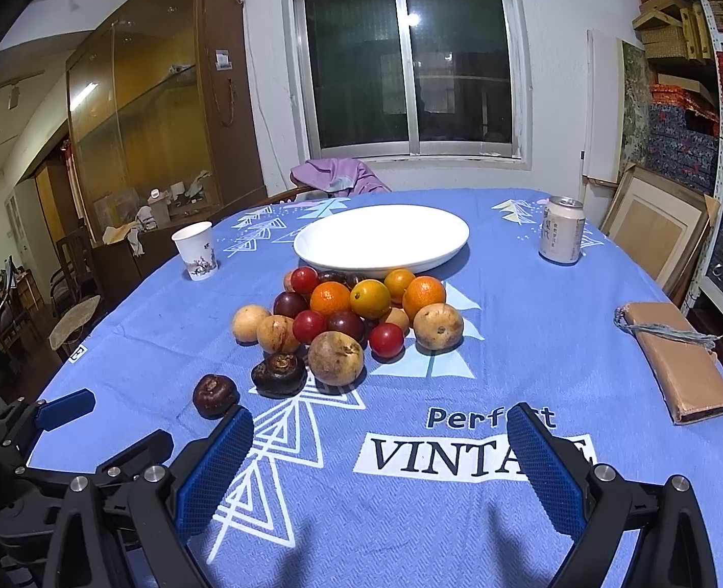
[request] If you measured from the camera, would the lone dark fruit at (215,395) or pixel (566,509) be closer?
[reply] pixel (566,509)
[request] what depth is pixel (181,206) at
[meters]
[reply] It's 1.42 meters away.
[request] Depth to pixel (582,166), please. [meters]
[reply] Close to 1.21 meters.
